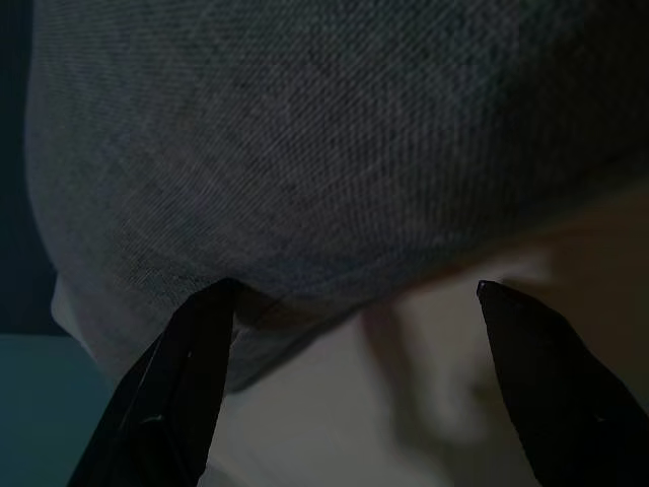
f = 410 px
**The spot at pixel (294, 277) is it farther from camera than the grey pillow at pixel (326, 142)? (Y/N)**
Y

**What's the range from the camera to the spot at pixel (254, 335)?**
roughly 11.1 cm

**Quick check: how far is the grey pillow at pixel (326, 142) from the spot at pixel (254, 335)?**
roughly 6.6 cm

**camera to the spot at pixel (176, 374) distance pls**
roughly 7.3 cm

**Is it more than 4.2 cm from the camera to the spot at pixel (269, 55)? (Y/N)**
Y

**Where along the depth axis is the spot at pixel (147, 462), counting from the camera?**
roughly 6.6 cm

